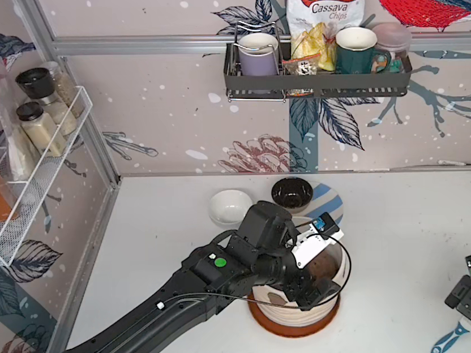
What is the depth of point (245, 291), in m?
0.57
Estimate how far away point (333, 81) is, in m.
0.90
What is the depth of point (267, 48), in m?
0.81
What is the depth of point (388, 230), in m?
1.11
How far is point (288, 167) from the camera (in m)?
1.26
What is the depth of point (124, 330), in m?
0.46
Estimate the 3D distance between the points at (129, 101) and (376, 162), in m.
0.73
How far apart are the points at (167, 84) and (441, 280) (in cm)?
85.5
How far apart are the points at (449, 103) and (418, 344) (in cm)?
66.1
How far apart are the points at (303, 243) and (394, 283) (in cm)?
43.4
